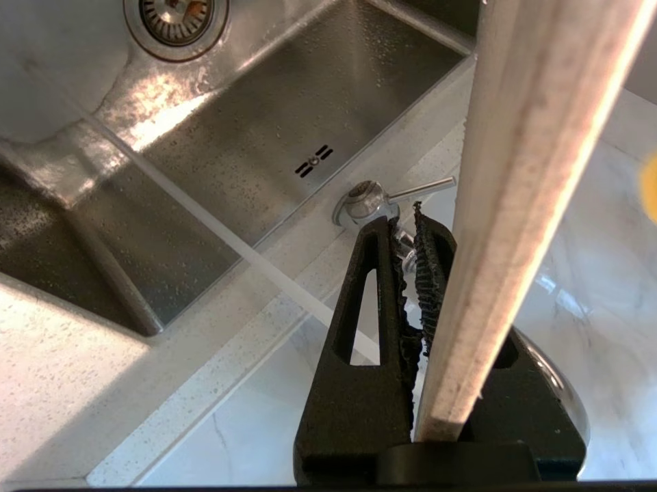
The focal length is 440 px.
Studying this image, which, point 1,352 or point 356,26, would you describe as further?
point 356,26

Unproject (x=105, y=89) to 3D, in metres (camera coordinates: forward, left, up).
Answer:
(0.456, 0.223, 0.157)

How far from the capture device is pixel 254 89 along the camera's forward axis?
54.2 centimetres

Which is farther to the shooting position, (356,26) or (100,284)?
(356,26)

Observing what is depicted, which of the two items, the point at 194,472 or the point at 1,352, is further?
the point at 194,472

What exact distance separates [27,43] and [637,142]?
708mm

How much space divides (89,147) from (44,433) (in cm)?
28.1

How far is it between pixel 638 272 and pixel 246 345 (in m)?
0.490

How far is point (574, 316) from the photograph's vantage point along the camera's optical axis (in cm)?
49.9

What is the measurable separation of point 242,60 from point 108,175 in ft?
0.682

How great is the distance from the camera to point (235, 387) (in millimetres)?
519

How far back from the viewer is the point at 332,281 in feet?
1.792

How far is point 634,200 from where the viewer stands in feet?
1.811

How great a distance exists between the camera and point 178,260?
0.477 m

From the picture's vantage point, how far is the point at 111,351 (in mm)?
399

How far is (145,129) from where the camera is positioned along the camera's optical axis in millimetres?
513

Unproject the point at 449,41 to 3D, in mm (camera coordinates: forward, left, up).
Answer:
(538, -152, 257)
